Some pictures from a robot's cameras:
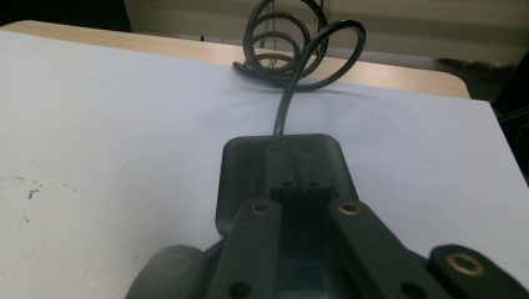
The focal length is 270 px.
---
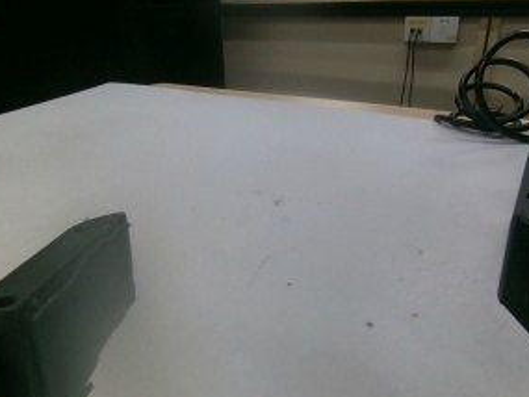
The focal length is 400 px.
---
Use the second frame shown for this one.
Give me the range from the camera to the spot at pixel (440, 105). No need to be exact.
About 139 cm
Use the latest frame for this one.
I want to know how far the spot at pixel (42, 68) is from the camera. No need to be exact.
About 96 cm
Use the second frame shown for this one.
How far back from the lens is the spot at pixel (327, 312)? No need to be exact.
About 19 cm
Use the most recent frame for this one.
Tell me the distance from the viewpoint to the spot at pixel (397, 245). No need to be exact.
About 23 cm
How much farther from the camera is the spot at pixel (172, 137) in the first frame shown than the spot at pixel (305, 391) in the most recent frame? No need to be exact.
8 cm
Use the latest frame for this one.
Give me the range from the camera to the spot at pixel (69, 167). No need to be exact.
About 37 cm
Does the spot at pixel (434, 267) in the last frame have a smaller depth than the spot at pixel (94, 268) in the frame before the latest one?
No
